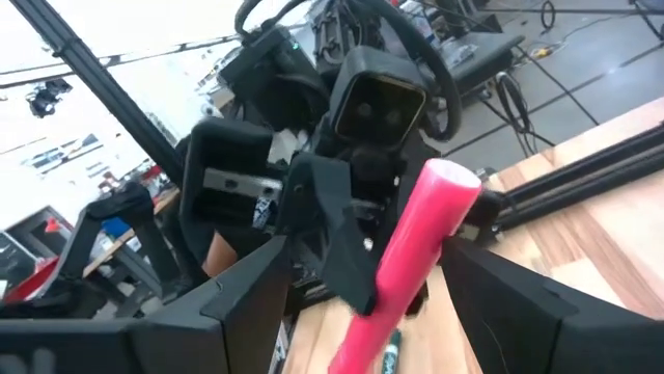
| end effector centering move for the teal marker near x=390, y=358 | Right: 6.6 cm, then down: 31.5 cm. |
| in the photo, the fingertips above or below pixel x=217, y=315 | Above. |
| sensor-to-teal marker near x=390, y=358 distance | 44.9 cm. |
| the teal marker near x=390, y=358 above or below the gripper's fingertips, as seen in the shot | Below. |
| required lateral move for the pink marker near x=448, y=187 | Right. |
